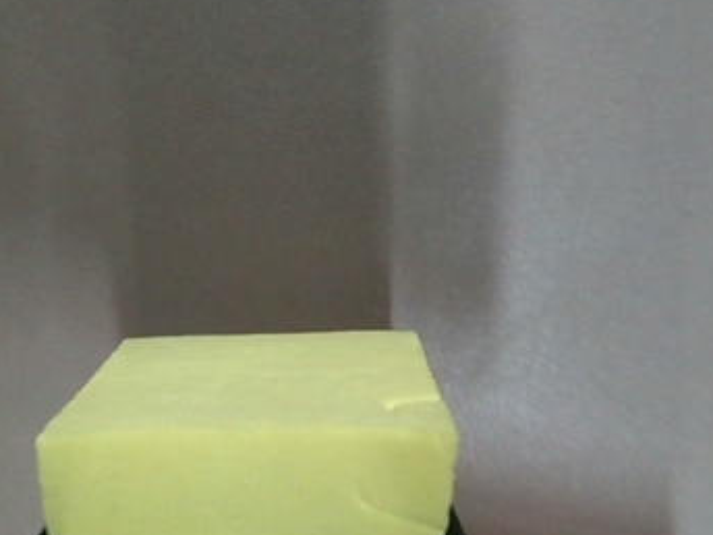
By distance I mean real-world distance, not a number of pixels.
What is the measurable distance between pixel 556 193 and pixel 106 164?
0.112 meters

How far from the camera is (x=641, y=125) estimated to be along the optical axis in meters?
0.196

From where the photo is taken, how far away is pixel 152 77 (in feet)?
0.638

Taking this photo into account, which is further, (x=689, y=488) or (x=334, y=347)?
(x=689, y=488)

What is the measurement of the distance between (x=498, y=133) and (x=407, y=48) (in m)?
0.030

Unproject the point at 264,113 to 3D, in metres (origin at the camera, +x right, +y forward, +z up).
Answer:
(-0.023, 0.196, 0.038)

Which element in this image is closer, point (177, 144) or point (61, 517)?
point (61, 517)

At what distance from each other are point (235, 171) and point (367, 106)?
3.7cm

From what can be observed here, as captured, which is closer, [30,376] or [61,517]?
[61,517]

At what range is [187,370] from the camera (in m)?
0.147

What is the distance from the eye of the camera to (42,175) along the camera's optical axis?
7.85 inches

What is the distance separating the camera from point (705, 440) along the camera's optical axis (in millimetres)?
211

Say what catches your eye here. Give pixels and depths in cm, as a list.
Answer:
- yellow block (247, 502): 11.7 cm

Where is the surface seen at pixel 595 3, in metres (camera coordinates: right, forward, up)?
(0.057, 0.190, 0.063)

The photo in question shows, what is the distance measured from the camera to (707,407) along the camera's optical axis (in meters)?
0.209

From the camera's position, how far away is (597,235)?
7.91 inches

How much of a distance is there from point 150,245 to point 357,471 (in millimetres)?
106

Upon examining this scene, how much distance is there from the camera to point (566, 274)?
0.203 metres
